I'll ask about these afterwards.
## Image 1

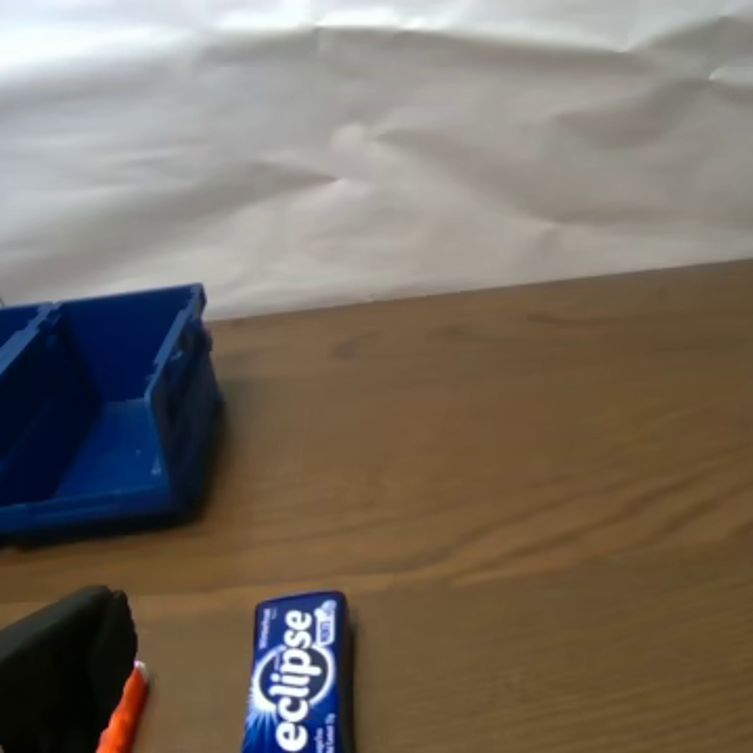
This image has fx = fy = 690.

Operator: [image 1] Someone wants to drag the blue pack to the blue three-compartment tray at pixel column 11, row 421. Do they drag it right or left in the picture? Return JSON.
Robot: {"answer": "left"}
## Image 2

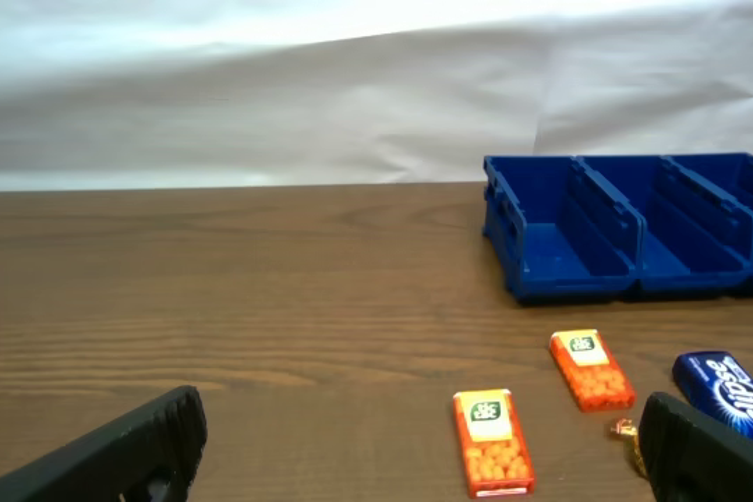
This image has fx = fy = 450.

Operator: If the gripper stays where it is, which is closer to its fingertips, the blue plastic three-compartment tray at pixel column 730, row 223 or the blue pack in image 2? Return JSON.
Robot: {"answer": "blue pack"}
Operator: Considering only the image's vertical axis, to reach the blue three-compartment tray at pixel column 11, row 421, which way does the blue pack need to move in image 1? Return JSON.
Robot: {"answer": "up"}
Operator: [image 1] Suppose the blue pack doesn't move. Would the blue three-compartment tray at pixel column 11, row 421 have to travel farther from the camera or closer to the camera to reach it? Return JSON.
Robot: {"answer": "closer"}
